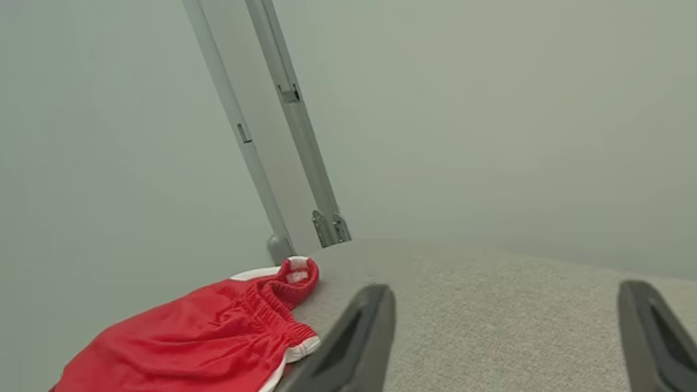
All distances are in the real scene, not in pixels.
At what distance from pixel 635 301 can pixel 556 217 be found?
660 millimetres

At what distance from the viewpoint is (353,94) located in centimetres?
89.9

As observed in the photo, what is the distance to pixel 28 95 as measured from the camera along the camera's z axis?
2.549ft

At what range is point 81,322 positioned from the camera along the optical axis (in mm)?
807

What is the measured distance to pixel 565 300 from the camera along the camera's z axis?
381 mm

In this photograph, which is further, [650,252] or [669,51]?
[650,252]

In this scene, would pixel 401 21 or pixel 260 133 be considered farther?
pixel 260 133

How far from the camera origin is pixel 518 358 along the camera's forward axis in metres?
0.330

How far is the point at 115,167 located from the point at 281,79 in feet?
0.953

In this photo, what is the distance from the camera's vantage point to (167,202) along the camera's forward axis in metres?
0.878

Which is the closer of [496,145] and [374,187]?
[496,145]

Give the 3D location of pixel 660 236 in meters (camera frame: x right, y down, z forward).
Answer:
(0.370, 0.045, 0.614)

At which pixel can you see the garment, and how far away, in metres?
[188, 361], 0.422 metres

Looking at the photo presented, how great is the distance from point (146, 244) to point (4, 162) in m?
0.188

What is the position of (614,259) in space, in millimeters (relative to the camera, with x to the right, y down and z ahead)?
(338, 79, 670)

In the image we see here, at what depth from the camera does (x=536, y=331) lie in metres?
0.352

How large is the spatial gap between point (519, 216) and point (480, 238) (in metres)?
0.085

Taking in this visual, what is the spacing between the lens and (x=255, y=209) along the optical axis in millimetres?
964
